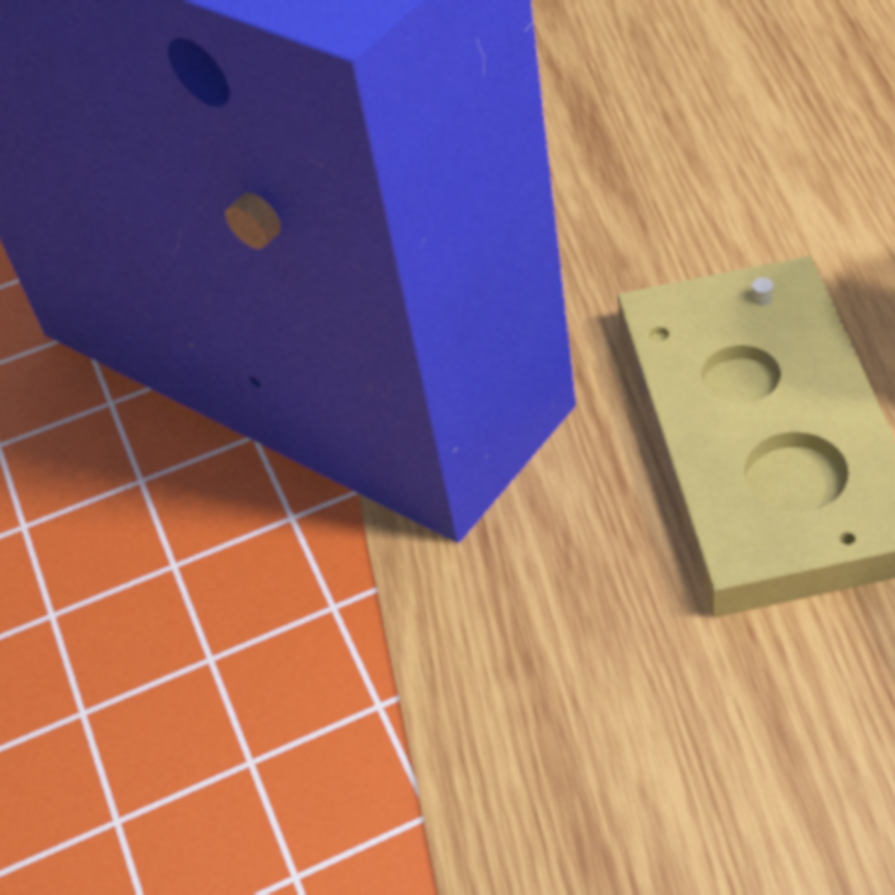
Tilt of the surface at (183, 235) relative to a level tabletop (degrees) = 90
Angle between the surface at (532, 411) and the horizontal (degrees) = 90
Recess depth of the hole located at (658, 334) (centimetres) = 0.3
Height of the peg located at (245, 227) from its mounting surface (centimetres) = 0.7
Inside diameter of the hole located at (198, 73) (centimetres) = 2.1
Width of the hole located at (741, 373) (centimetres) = 2.7
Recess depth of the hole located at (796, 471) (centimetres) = 0.8
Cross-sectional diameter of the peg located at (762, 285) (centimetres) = 0.7
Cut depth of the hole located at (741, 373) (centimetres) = 0.7
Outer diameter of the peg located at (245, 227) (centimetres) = 1.5
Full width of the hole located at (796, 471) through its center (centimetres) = 3.4
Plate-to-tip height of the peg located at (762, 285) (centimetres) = 0.7
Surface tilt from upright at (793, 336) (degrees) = 90
